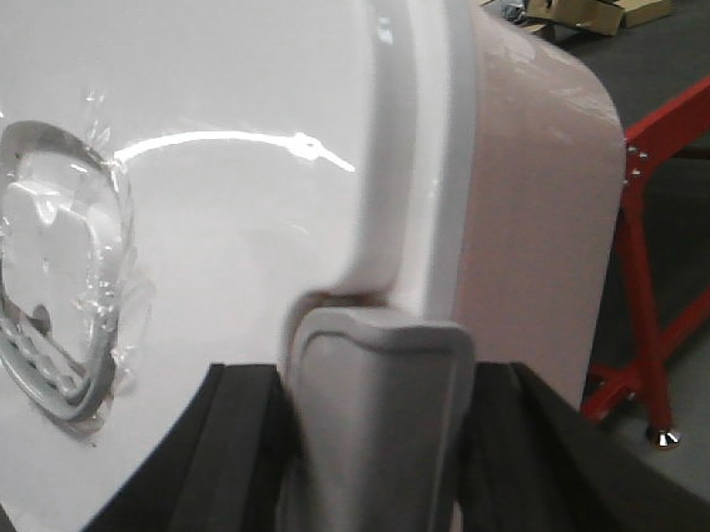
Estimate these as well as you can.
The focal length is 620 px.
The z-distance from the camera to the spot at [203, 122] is 15.9 centimeters.
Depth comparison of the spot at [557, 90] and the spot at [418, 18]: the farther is the spot at [557, 90].
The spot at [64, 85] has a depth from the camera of 21.0 centimeters.
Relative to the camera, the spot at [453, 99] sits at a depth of 12.5 centimeters.
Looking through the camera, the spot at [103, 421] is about 23.2 centimeters away.
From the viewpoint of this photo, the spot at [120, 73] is 18.3 centimeters away.
